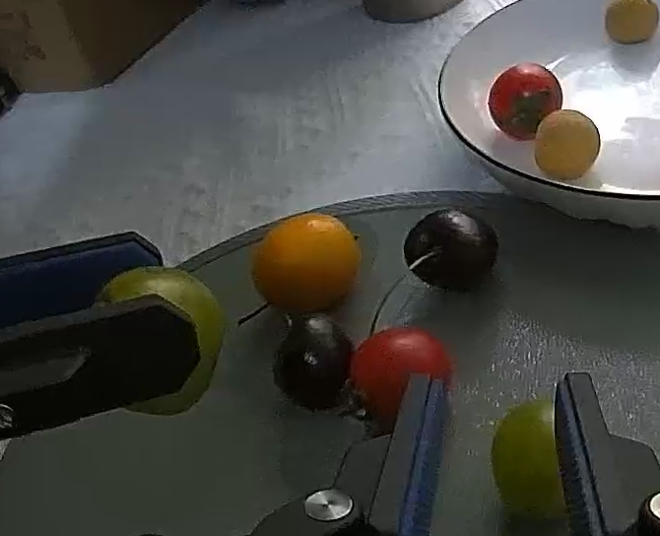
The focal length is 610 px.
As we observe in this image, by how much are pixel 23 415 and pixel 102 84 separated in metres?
0.417

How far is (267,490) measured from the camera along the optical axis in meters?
0.173

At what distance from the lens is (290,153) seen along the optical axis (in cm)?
29.2

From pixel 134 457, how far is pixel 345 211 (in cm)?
12.6

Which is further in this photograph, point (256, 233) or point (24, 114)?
point (24, 114)

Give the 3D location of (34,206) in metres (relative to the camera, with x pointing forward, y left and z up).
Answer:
(0.358, 0.194, 0.035)

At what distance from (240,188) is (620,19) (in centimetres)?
19.8

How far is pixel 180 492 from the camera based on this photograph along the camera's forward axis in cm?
18.4

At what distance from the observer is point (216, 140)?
326 mm

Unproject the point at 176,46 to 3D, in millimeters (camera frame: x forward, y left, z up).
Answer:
(453, 130, 170)

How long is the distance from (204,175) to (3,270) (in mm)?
188

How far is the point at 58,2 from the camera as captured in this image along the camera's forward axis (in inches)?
15.28

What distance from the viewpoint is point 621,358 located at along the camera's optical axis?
6.16 inches

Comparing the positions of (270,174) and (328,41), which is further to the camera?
(328,41)

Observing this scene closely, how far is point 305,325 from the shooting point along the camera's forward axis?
0.582 ft

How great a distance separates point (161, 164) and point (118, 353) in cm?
24.6

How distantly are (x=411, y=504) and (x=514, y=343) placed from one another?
4.01 inches

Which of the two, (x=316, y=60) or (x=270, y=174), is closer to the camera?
(x=270, y=174)

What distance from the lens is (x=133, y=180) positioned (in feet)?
1.082

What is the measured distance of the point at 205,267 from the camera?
25.3 cm

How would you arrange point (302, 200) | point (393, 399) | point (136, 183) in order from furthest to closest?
point (136, 183)
point (302, 200)
point (393, 399)

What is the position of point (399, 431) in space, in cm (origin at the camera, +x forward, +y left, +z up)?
(10.1, -1.1, -2.8)

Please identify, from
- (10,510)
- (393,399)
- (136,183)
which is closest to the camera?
(393,399)
